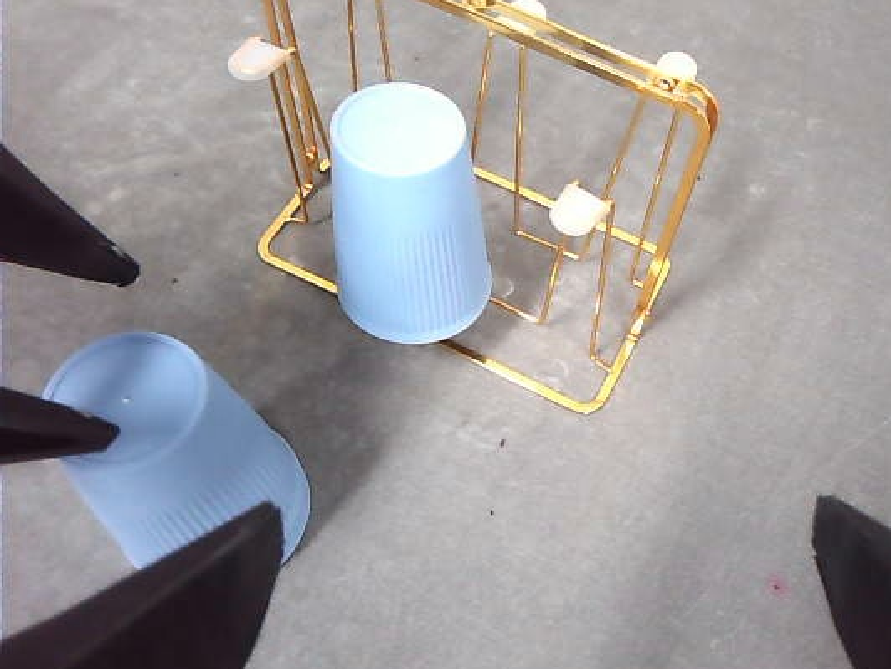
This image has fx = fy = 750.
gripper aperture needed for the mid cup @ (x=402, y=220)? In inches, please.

Close to 2.7 inches.

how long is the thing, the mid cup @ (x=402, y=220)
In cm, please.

Estimated 12.3 centimeters.

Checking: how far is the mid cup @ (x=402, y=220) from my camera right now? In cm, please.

Maybe 32.3 centimeters.

